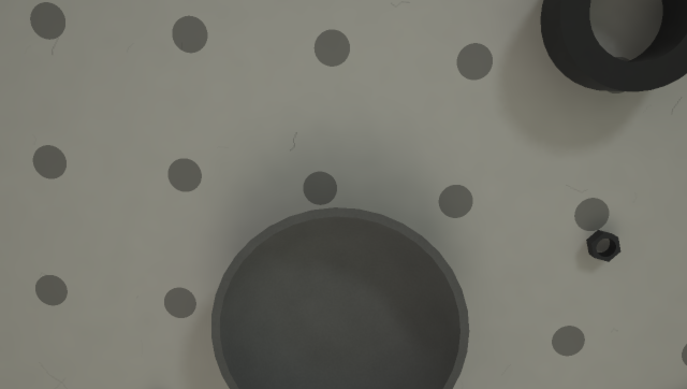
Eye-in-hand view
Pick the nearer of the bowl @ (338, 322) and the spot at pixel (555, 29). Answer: the spot at pixel (555, 29)
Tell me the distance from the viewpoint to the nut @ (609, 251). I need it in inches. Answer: Roughly 7.9 in.
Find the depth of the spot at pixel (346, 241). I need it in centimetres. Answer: 20.0 cm.
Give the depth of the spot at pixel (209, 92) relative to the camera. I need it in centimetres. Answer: About 19.7 cm from the camera.
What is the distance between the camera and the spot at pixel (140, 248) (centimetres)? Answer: Around 20.9 cm.
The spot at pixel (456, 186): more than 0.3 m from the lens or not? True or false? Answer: false
